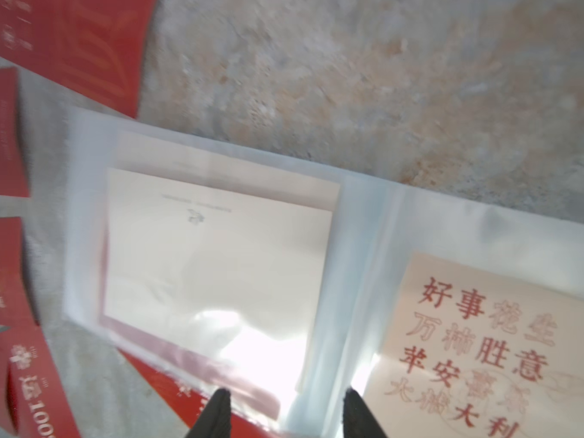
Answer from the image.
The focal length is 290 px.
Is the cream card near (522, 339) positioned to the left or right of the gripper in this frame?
Right

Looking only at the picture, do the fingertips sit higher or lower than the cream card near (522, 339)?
Lower

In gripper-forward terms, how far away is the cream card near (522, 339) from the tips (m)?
0.034 metres

